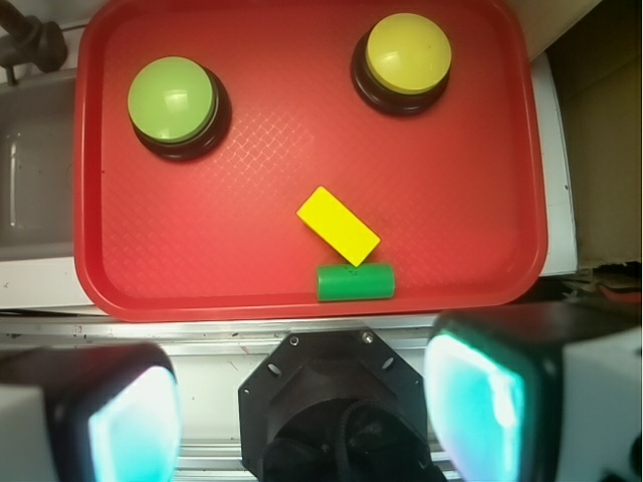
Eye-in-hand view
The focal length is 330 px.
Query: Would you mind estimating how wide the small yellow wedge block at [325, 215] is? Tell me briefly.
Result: Looks like 3.0 cm.
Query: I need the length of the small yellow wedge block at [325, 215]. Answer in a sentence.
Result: That's around 6.4 cm.
